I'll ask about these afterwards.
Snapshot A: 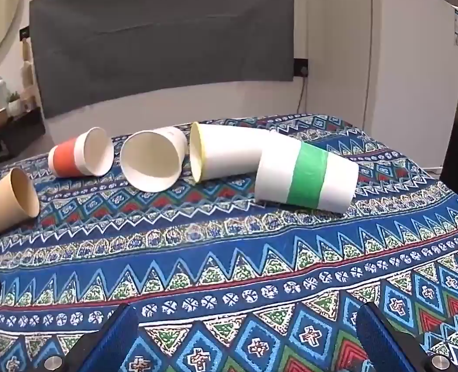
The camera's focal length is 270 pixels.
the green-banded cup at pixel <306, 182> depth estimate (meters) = 0.23
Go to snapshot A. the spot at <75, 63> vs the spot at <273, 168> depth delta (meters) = 0.71
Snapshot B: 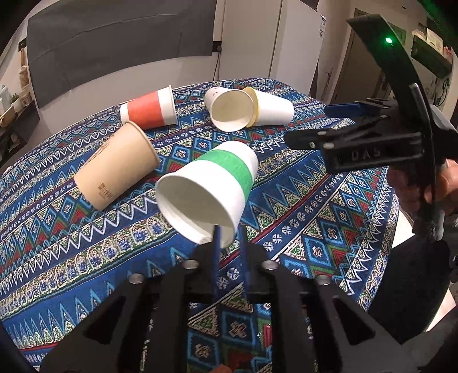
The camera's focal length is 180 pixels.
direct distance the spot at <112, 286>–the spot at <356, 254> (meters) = 0.26
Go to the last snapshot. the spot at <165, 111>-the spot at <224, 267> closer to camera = spot at <224, 267>
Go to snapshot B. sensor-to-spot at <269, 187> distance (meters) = 0.21
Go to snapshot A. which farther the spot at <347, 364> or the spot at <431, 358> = spot at <347, 364>
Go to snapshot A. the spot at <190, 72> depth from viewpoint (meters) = 1.07
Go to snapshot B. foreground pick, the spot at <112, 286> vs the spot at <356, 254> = spot at <112, 286>
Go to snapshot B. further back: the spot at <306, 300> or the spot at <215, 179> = spot at <215, 179>
